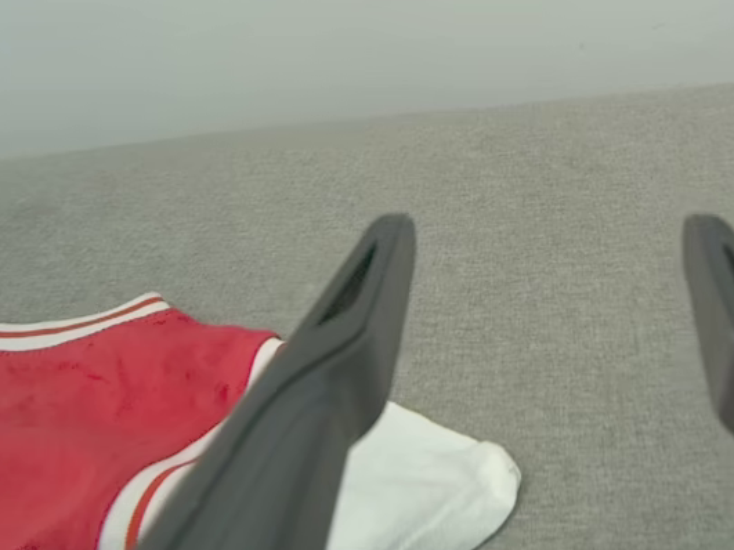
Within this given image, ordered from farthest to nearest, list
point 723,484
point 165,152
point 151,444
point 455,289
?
point 165,152 > point 455,289 > point 151,444 > point 723,484

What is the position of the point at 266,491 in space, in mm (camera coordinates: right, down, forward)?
(-9, 21, 72)

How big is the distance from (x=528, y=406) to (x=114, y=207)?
1.050 feet

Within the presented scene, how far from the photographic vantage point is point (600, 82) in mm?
598

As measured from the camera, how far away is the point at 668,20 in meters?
0.54

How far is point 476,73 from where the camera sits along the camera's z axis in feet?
2.05

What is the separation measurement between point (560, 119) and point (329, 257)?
185 mm

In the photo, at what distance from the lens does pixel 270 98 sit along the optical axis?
2.290 feet

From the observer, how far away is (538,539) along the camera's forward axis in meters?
0.23

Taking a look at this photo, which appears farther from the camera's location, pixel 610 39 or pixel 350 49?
pixel 350 49

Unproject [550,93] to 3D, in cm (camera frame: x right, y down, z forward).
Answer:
(17.3, -17.5, 61.9)

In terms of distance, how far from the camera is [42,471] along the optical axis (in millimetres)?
292

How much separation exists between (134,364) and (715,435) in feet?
0.81

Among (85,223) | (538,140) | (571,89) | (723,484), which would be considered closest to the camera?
(723,484)

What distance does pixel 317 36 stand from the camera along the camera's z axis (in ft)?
2.10

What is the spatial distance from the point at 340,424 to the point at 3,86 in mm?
799

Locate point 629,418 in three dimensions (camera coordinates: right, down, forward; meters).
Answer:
(0.100, 0.056, 0.252)

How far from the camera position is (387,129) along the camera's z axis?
484 mm

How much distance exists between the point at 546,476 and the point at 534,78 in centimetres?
45.8

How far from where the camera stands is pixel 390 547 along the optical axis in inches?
9.18

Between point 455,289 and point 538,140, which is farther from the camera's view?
point 538,140
